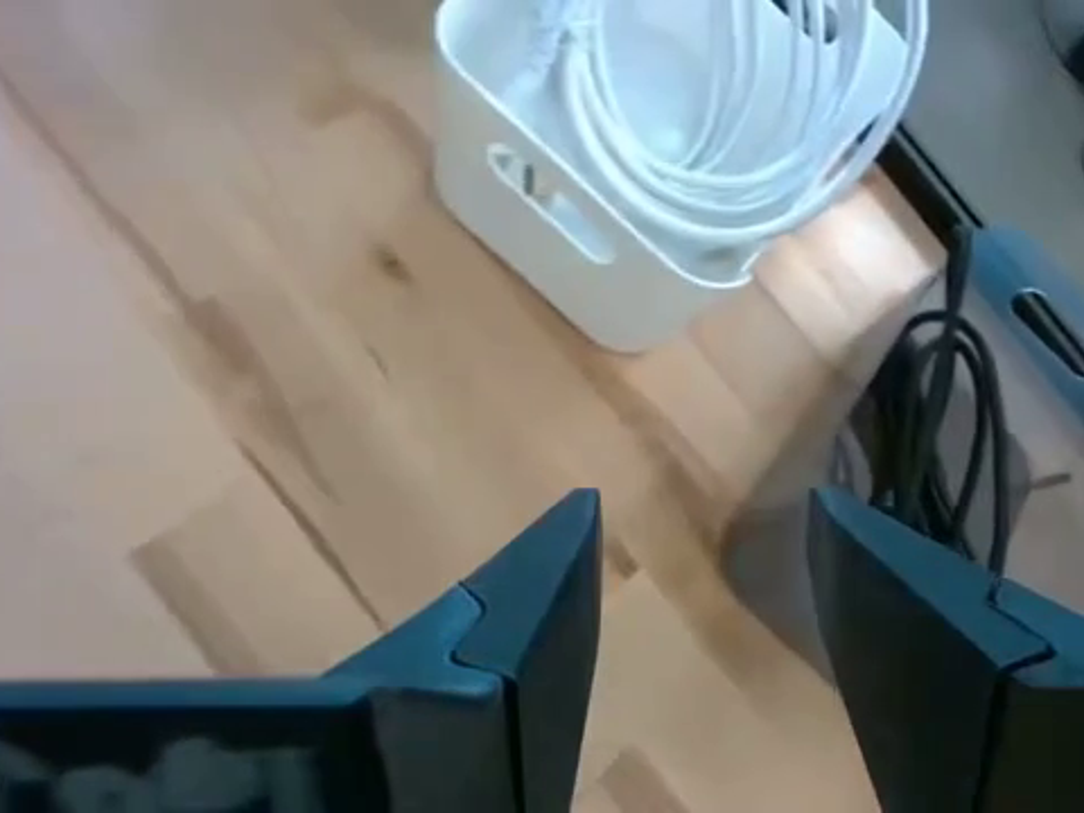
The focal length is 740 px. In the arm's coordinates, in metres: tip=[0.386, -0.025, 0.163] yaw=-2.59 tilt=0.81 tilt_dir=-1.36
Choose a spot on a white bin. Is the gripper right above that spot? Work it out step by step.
White bin: at (626, 278)
Where the gripper would land: (514, 633)
Error right in the picture: about 0.023 m
Error up in the picture: about 0.119 m
Picture right, in the arm's axes = (cos(yaw), sin(yaw)) = (cos(-2.59), sin(-2.59)) = (-0.852, -0.524)
Picture up, in the arm's axes = (-sin(yaw), cos(yaw)) = (0.524, -0.852)
Move = error right * picture right + error up * picture up = 0.023 * (-0.852, -0.524) + 0.119 * (0.524, -0.852) = (0.043, -0.113) m
New position = tip + move = (0.386, -0.025) + (0.043, -0.113) = (0.429, -0.138) m
Distance to move = sqrt(0.043^2 + (-0.113)^2) = 0.121 m
Lined up (within 0.02 m)? 0.121 >= 0.02, so no
